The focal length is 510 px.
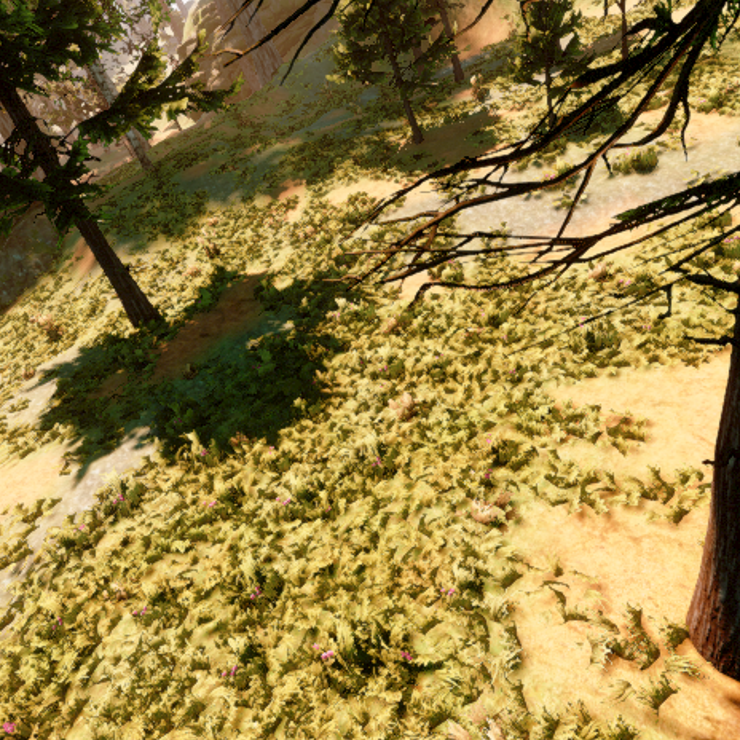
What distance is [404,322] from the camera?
10.3m

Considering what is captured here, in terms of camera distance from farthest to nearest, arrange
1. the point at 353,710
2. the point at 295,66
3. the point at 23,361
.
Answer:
the point at 295,66 → the point at 23,361 → the point at 353,710

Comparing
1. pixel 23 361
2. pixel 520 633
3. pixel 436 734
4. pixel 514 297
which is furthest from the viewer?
pixel 23 361

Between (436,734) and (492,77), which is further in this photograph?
(492,77)

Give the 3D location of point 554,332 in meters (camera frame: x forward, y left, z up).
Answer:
(8.62, -3.09, 0.64)

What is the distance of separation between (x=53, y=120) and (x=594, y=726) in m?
51.6

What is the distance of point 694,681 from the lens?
4.13 m

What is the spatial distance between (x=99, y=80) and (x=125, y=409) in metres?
17.5

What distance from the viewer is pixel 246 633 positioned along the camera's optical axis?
521cm

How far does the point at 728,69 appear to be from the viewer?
12.0m

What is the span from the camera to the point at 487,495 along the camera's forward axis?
6240 millimetres

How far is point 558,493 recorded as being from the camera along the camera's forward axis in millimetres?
5946

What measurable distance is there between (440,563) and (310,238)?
429 inches

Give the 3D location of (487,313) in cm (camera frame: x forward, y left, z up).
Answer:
(941, -215, 106)

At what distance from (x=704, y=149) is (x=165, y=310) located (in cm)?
1321

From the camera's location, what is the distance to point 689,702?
401 centimetres

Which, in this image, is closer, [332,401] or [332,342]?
[332,401]

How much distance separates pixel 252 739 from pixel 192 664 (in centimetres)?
103

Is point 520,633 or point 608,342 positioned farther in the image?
point 608,342

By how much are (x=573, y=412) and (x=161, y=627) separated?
18.7 ft

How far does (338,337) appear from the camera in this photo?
10558 millimetres

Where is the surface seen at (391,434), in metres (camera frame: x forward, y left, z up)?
(7.50, -0.31, -0.93)

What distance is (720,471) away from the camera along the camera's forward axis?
3.24 m
